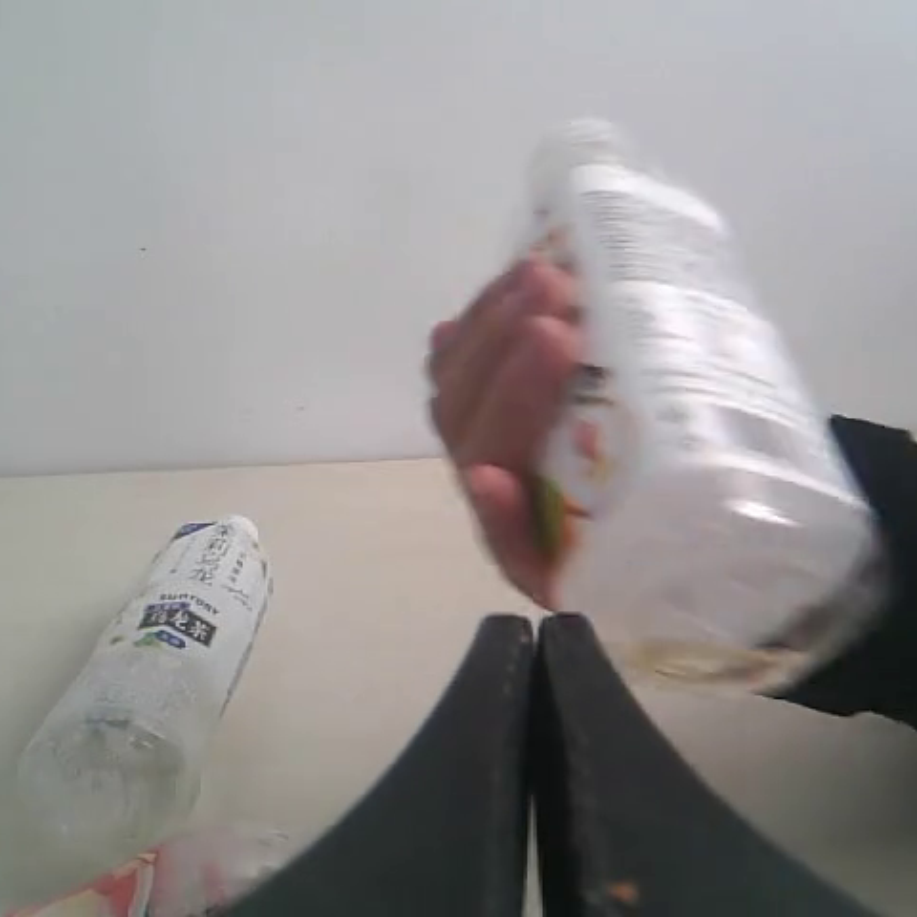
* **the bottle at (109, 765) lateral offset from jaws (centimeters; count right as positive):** -16.2
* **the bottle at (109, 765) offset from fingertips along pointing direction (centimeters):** 19.9
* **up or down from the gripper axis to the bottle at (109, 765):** down
